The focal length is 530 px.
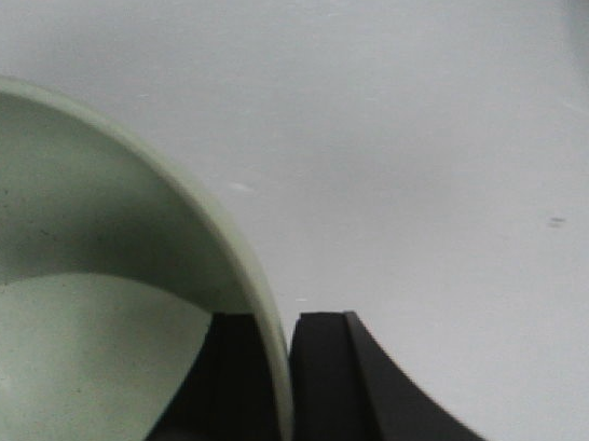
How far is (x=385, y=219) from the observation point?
0.23m

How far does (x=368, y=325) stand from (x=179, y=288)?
9.7cm

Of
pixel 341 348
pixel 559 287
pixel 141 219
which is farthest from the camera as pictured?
pixel 559 287

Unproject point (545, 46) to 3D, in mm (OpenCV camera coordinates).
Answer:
(103, -72, 224)

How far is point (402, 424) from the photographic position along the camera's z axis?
0.08 m

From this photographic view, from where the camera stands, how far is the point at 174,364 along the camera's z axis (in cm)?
15.5

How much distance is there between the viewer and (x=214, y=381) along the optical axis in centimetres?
9.1

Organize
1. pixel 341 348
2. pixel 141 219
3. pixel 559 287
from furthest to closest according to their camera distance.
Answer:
1. pixel 559 287
2. pixel 141 219
3. pixel 341 348

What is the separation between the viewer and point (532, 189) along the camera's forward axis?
22.3cm

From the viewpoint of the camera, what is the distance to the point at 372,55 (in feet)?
0.74

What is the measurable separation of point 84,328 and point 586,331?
191mm

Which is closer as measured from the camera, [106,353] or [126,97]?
[106,353]

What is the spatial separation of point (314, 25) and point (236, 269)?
0.360 feet

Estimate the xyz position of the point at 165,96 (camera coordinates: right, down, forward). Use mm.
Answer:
(-56, -54, 230)

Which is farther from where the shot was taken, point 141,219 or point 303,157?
point 303,157

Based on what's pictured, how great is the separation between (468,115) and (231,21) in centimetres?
10.9

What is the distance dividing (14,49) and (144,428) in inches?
7.02

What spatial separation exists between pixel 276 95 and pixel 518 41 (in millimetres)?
102

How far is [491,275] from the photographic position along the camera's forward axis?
22.3 centimetres

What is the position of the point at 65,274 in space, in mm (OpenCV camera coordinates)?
(-68, 16, 156)

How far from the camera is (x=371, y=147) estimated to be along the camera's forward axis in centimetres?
22.6

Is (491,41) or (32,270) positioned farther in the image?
(491,41)

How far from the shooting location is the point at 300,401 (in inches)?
3.50
